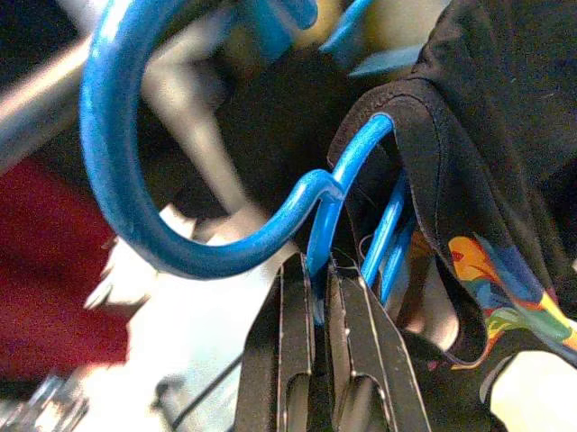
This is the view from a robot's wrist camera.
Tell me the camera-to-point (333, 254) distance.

Looks like 9.3 cm.

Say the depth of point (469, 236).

Estimated at 13.5 cm.

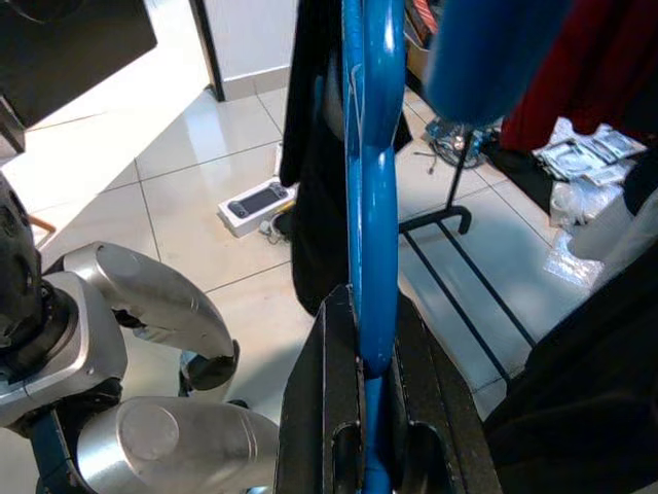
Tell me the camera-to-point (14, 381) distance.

Looks like 32.6 cm.

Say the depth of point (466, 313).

Estimated at 98.9 cm.

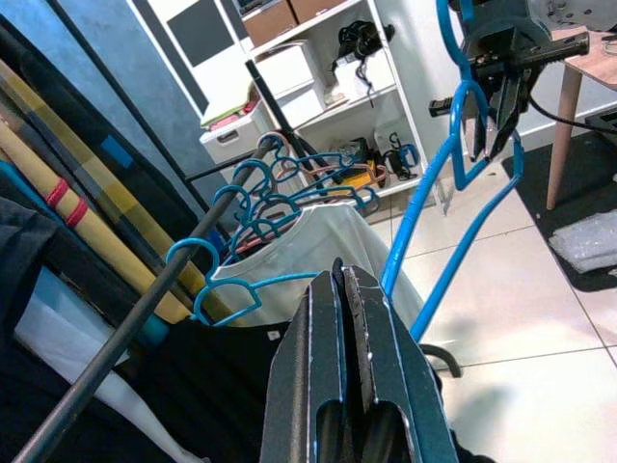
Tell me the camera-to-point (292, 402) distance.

Looks like 6.6 cm.

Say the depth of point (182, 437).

Estimated at 46.8 cm.

